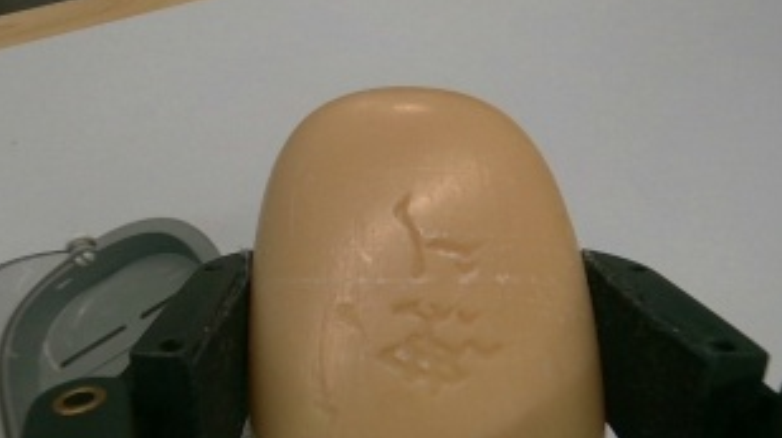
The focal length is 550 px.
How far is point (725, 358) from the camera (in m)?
0.065
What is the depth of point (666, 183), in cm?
28.4
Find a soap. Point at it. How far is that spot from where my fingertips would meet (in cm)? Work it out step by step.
Where the fingertips would meet: pixel (406, 295), depth ≈ 11.4 cm
Soap: pixel (428, 416), depth ≈ 7.4 cm
Forward = object depth - fingertip depth = 7.4 - 11.4 = -4.0 cm
Right of the fingertips ≈ 0.0 cm
Down from the fingertips ≈ 1.4 cm
Distance = √(forward² + right² + down²) = √((-4.0)² + 0.0² + 1.4²) = 4.2 cm
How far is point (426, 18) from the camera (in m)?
0.365
